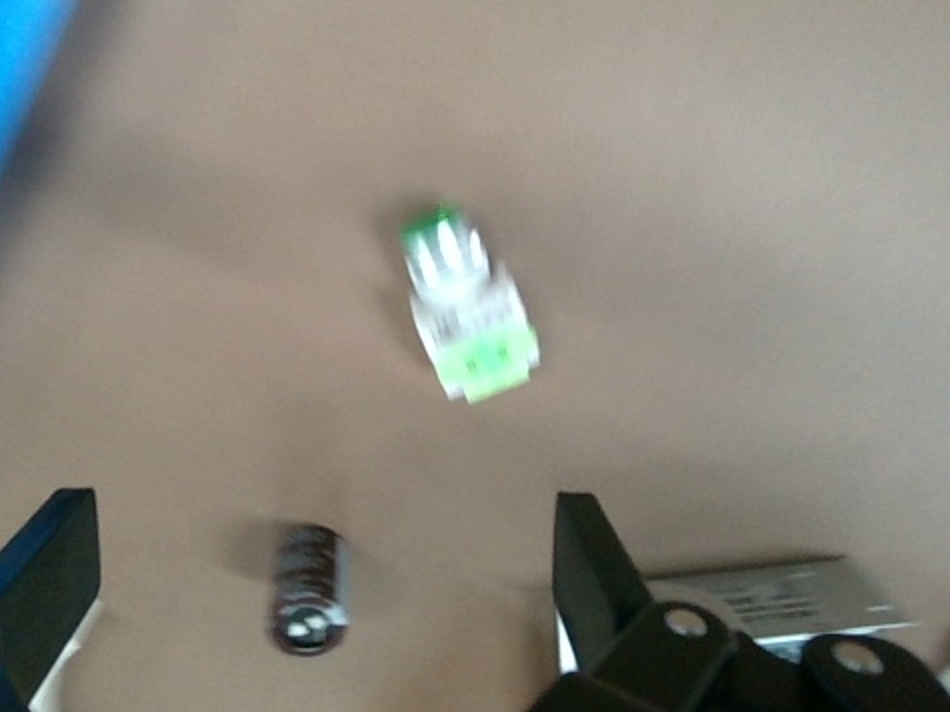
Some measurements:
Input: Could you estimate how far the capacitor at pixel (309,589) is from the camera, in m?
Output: Close to 0.282 m.
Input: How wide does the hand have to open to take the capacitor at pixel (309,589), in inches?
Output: Around 1.1 in, I'd say.
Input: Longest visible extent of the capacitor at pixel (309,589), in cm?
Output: 4.8 cm.
